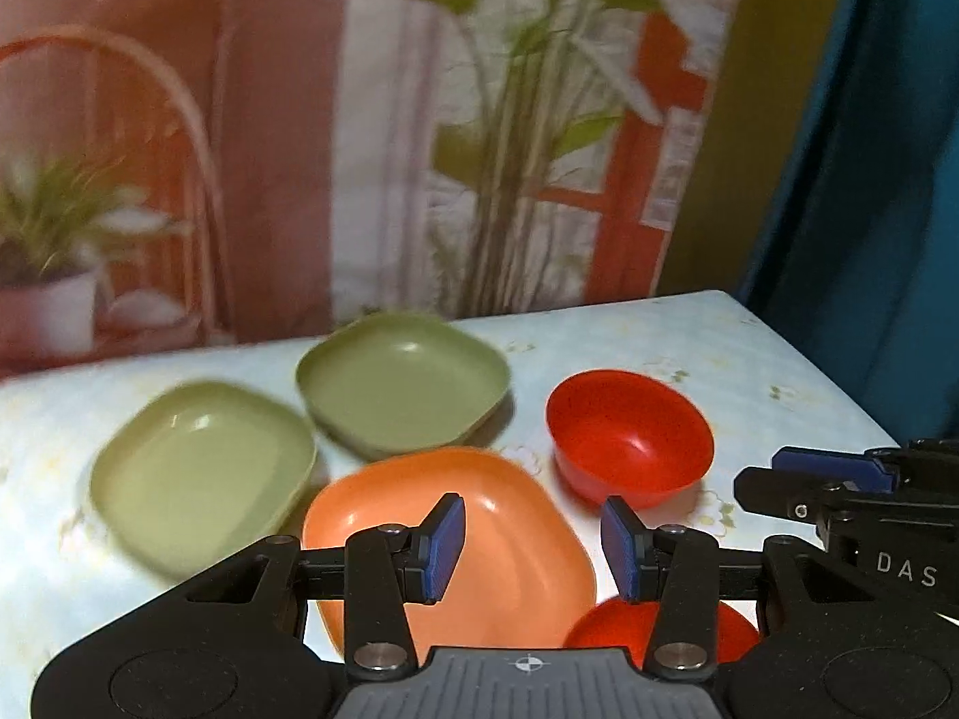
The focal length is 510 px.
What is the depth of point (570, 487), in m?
0.345
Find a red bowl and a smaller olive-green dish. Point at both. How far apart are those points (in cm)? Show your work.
Red bowl: at (632, 439), depth ~ 38.0 cm
Smaller olive-green dish: at (394, 384), depth ~ 38.7 cm
Difference across the image ~ 18.7 cm
Depth difference = 38.7 - 38.0 = 0.7 cm
Straight-line distance = sqrt(difference across the image**2 + depth difference**2) = sqrt(18.7**2 + 0.7**2) = 18.7 cm
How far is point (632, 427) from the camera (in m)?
0.379
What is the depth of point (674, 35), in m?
0.423
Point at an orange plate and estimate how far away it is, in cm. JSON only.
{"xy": [523, 584], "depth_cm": 27.7}
